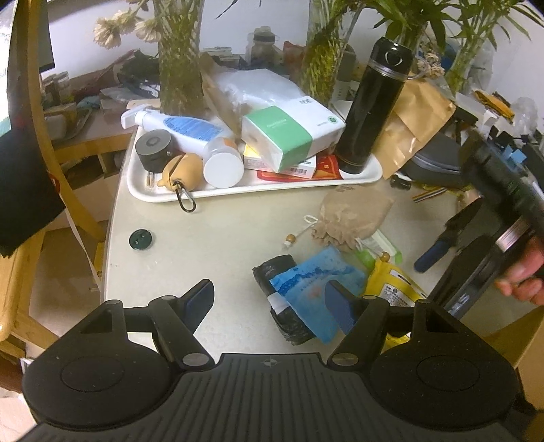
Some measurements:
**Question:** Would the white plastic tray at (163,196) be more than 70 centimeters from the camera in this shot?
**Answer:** nope

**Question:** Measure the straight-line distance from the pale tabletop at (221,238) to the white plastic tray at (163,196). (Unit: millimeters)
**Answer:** 98 millimeters

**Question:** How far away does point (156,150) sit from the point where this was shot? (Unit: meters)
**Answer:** 0.323 meters

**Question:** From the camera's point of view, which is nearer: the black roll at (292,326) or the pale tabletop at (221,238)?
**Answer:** the black roll

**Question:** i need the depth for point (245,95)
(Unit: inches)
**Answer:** 15.0 inches

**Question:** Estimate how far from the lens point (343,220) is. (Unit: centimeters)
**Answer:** 31.8 centimeters

